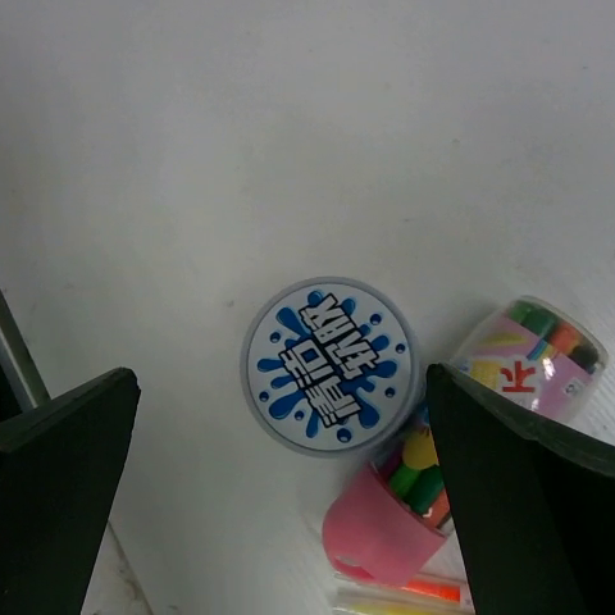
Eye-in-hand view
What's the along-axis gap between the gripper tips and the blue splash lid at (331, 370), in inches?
0.6 in
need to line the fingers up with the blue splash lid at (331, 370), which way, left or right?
Right
